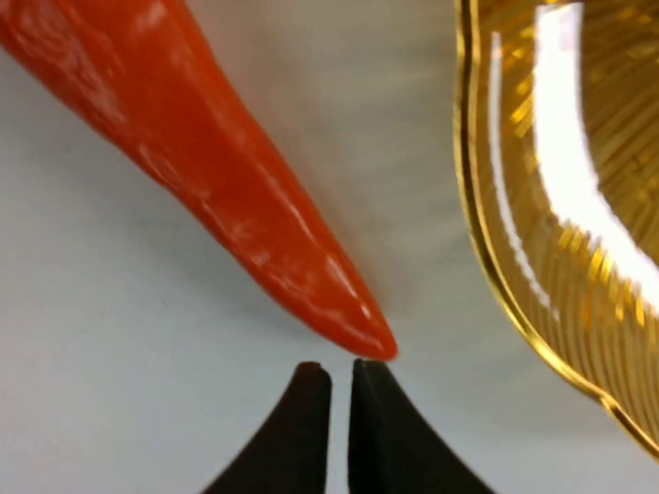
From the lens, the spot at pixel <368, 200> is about 19.0 cm away.
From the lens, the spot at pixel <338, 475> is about 21.4 cm away.
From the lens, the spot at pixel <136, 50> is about 14.3 cm away.
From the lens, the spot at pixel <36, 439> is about 20.3 cm away.
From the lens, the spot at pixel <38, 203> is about 18.2 cm away.
